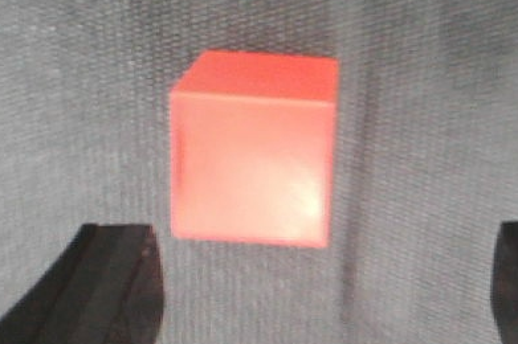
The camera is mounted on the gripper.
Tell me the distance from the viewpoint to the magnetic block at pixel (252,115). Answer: About 12.8 cm.
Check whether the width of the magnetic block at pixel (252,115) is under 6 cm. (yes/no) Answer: yes
